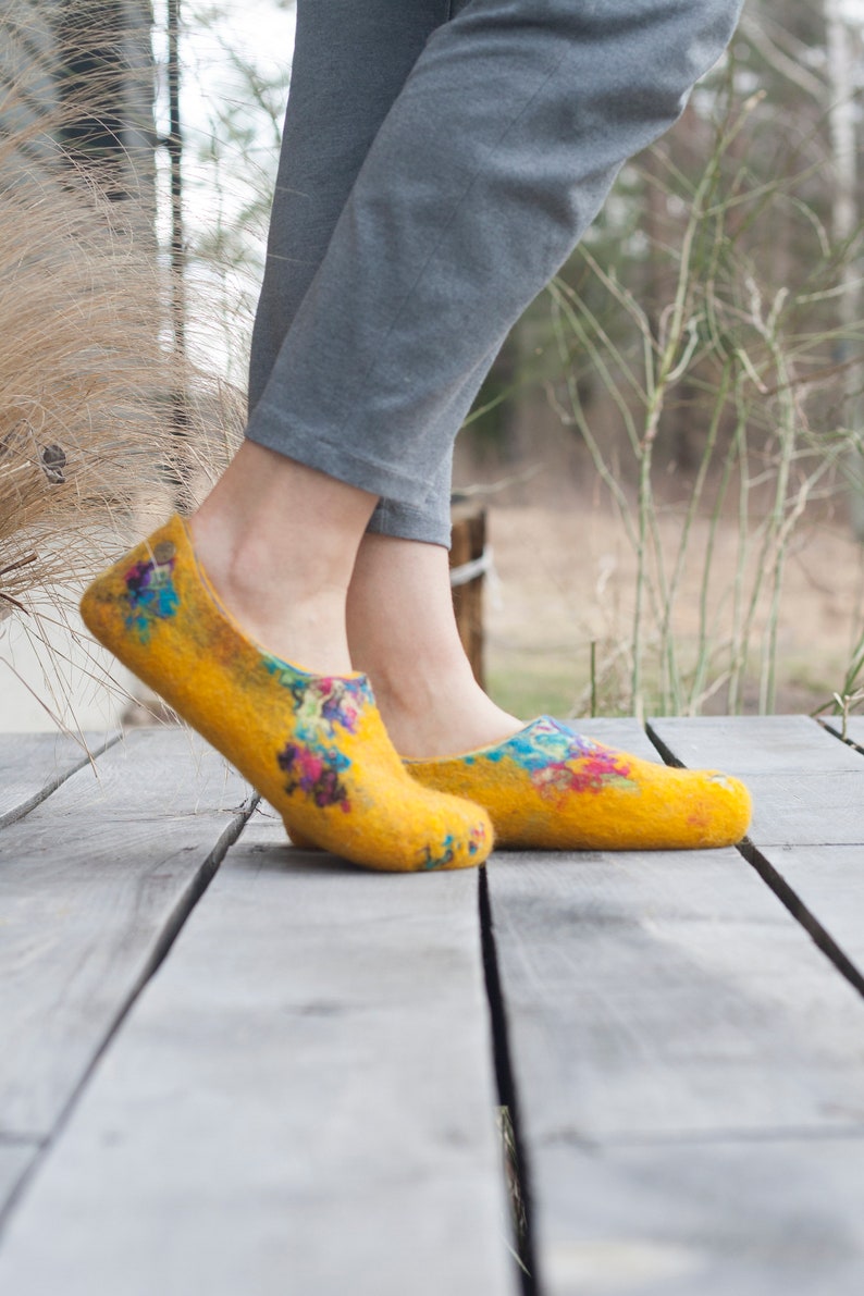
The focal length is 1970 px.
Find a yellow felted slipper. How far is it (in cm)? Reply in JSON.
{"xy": [276, 716], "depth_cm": 104.6}
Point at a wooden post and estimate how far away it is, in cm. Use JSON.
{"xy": [469, 582], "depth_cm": 264.2}
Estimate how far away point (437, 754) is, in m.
1.15
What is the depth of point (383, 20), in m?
1.13
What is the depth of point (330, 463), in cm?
102.1
